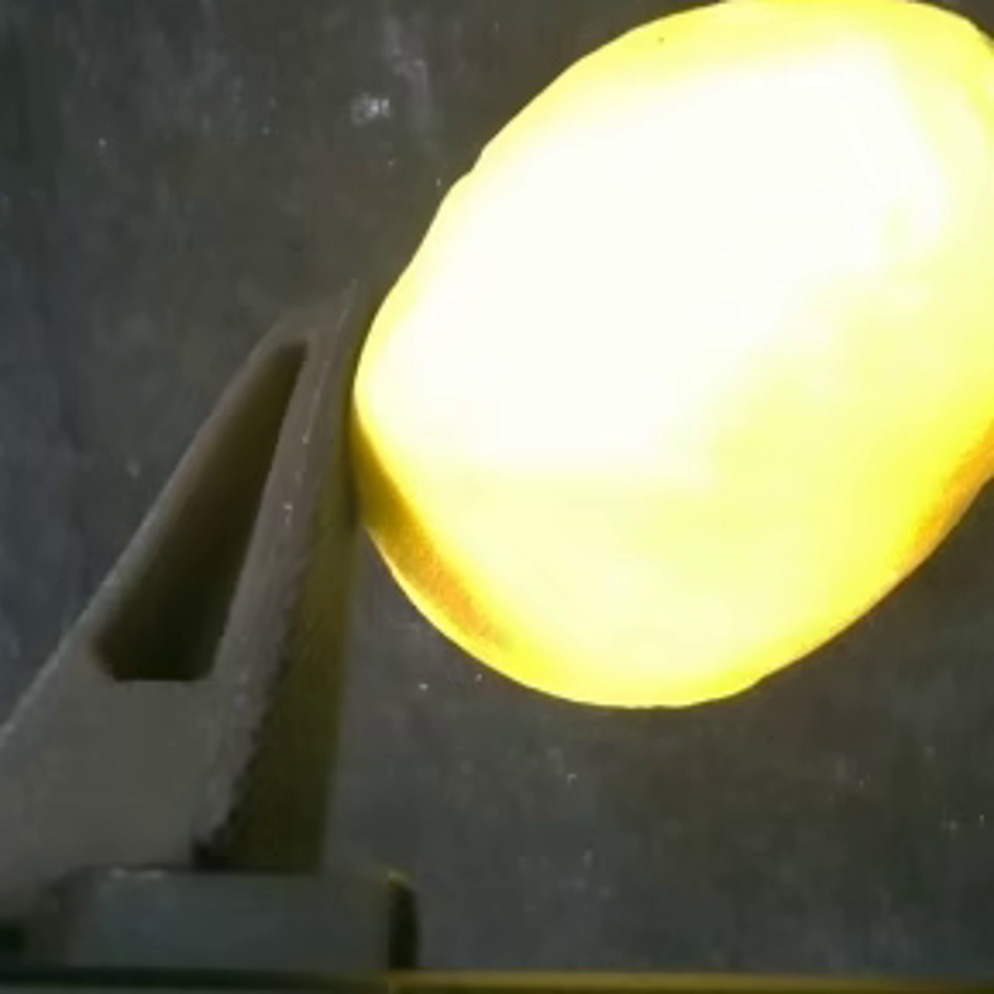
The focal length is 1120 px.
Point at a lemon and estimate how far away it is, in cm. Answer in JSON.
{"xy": [720, 335], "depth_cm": 9.3}
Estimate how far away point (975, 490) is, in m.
0.104
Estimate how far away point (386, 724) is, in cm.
17.0
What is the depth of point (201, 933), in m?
0.066
